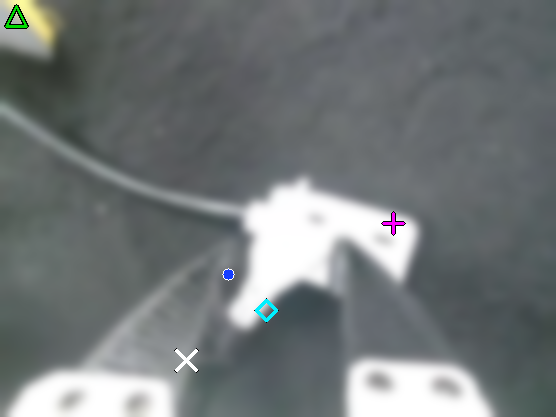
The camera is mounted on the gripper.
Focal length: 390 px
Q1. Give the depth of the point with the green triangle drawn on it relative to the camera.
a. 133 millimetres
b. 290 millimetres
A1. a.

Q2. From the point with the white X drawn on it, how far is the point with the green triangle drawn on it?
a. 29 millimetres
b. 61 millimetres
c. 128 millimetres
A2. c.

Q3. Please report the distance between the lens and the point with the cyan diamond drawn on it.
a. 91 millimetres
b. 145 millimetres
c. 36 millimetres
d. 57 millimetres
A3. b.

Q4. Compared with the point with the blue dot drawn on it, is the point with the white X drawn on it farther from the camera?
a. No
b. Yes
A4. a.

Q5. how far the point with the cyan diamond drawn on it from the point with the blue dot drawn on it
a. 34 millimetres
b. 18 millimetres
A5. a.

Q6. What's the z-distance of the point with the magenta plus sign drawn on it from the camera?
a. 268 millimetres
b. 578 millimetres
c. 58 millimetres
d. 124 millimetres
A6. d.

